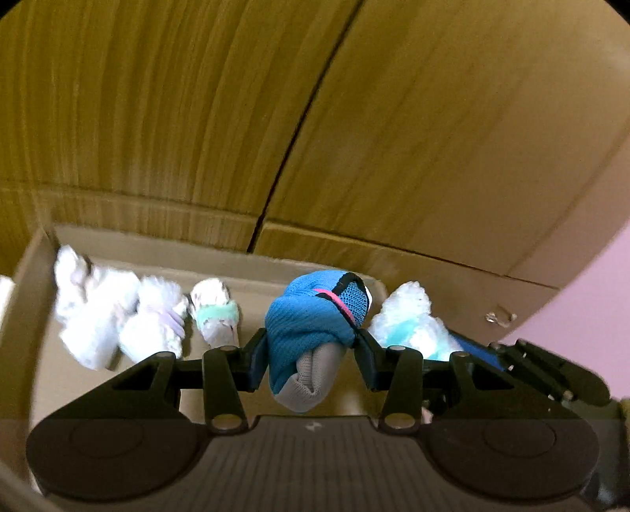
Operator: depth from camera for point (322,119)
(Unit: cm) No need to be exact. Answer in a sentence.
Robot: From the lens, point (322,119) is about 13 centimetres away.
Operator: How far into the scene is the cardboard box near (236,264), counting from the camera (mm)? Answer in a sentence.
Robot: The cardboard box near (236,264) appears at a camera distance of 198 millimetres.
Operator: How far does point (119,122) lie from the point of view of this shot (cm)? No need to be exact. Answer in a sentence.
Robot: Point (119,122) is at a depth of 10 centimetres.
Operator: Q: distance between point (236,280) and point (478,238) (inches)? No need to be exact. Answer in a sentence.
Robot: The actual distance between point (236,280) and point (478,238) is close to 8 inches.
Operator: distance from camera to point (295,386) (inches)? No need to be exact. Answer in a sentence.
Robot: The distance from the camera to point (295,386) is 4 inches.
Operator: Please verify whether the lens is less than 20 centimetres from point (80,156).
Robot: yes
